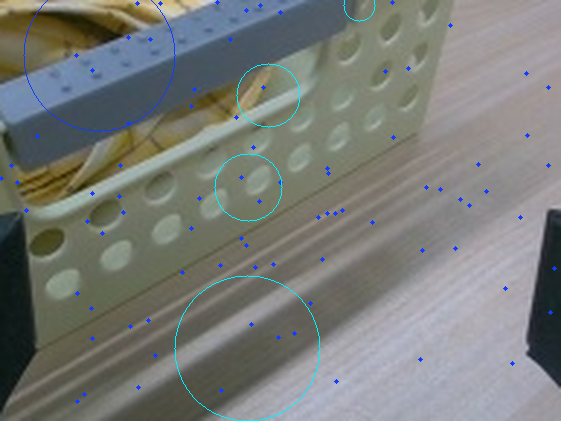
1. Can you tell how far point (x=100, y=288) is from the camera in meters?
about 0.16 m
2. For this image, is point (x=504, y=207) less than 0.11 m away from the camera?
no
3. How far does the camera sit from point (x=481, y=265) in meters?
about 0.19 m
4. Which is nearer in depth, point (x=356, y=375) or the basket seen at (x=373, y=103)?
point (x=356, y=375)
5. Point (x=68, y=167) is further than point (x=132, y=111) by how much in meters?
about 0.08 m
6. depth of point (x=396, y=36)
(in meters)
about 0.18 m
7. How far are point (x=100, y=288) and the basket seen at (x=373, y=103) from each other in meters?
about 0.10 m
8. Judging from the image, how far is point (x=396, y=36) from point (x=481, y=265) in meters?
about 0.07 m
